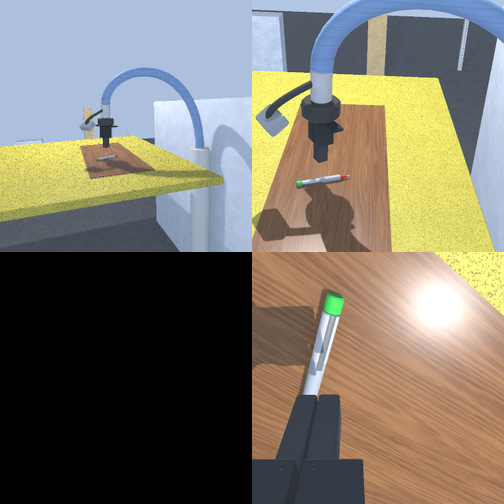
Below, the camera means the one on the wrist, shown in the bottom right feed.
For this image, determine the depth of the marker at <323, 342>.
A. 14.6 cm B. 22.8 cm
A.
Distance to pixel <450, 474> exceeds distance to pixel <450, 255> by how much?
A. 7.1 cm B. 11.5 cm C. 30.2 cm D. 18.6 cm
B.
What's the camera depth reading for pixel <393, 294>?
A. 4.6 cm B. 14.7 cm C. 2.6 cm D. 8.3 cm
B.
